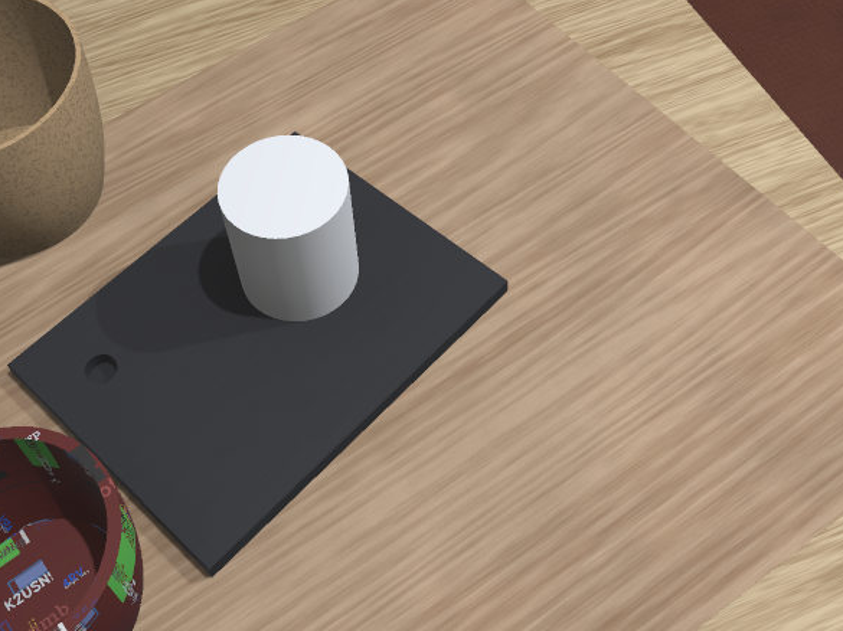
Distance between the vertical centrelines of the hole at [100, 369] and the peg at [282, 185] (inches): 4
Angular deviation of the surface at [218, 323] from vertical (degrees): 90
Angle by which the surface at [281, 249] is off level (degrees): 90
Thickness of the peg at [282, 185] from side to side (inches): 2
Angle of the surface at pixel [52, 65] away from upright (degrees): 7
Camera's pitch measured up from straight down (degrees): 32
